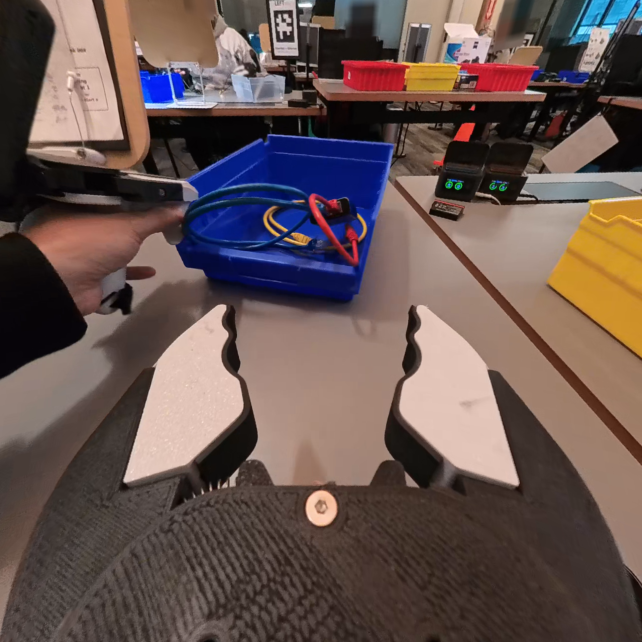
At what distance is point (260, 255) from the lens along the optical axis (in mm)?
271

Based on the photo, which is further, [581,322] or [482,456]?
[581,322]

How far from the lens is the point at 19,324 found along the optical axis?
0.16m

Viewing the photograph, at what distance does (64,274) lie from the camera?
176mm

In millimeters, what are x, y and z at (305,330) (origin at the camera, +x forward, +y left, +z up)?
(279, 16, -10)

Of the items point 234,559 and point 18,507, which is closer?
point 234,559

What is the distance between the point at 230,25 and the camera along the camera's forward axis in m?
4.09

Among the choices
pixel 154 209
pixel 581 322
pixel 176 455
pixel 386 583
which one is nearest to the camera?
pixel 386 583

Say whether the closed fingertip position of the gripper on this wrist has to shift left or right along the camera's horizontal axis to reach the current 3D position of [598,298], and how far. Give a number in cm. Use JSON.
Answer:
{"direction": "right", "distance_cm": 30.0}

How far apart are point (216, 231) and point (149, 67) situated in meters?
2.04

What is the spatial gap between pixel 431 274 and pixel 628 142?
3.08 meters

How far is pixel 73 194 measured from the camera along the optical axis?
17.5cm

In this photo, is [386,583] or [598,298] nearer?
[386,583]

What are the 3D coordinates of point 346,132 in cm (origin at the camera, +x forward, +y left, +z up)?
(173.2, -16.4, 120.9)

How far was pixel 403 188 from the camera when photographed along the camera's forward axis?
0.59 metres

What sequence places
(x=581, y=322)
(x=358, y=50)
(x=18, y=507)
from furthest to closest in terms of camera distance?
1. (x=358, y=50)
2. (x=581, y=322)
3. (x=18, y=507)

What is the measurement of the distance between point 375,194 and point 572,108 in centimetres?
492.1

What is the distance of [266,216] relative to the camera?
425mm

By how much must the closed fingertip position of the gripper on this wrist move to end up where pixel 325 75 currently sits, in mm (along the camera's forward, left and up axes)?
(1923, -32, 1877)

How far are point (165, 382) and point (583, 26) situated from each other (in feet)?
27.96

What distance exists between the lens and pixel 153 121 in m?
1.42

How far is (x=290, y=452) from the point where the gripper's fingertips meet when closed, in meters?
0.12

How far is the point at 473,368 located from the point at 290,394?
166 mm

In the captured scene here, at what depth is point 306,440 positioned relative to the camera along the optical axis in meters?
0.20

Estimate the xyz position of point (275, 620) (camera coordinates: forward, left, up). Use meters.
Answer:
(0.038, 0.006, -0.042)

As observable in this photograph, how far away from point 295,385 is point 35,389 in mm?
217

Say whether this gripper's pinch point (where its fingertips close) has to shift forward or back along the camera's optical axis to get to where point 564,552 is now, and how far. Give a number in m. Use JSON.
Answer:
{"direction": "back", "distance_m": 0.097}
